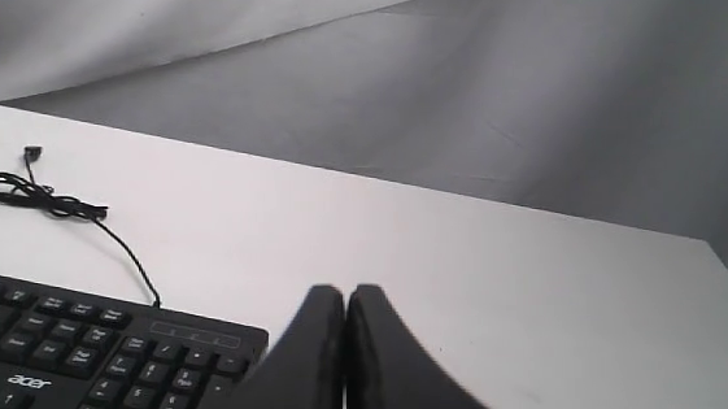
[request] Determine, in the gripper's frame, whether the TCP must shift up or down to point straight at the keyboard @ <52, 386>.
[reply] down
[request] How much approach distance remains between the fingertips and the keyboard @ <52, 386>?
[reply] 188 mm
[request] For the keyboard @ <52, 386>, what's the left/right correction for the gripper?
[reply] left: 151 mm
